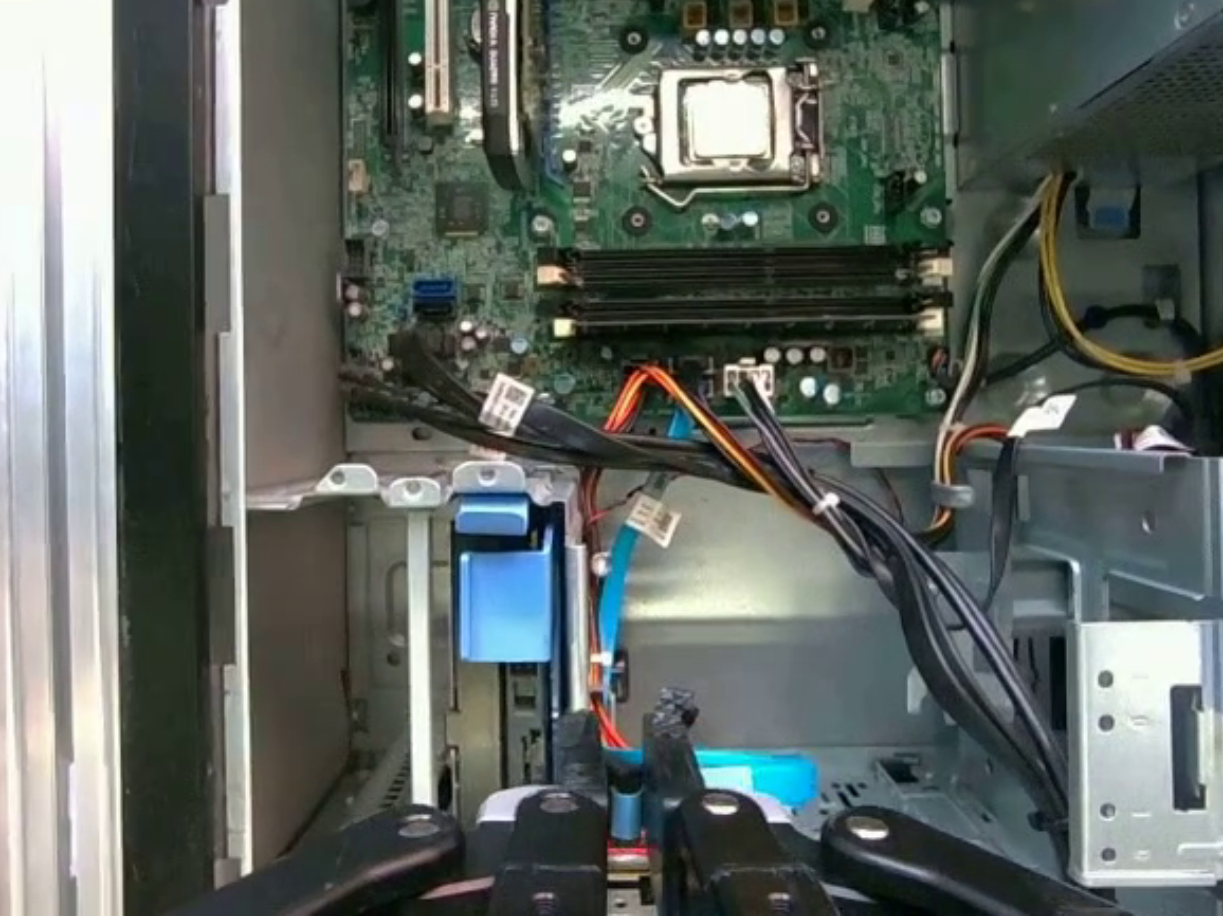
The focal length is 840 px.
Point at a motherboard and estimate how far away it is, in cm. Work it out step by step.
Position in the image: (642, 123)
Edges: (345, 160), (942, 160)
Apparent size = 942 - 345 = 597 px
True size ≈ 24.2 cm
Depth = focal length · true size / apparent size = 840 · 24.2 / 597 = 34.1 cm
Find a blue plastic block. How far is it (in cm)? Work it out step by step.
Position in the image: (504, 589)
Edges: (505, 553), (505, 661)
Apparent size = 661 - 553 = 108 px
True size ≈ 2.6 cm
Depth = focal length · true size / apparent size = 840 · 2.6 / 108 = 20.2 cm
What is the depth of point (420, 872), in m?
0.097
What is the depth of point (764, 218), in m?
0.337
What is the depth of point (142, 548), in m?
0.183
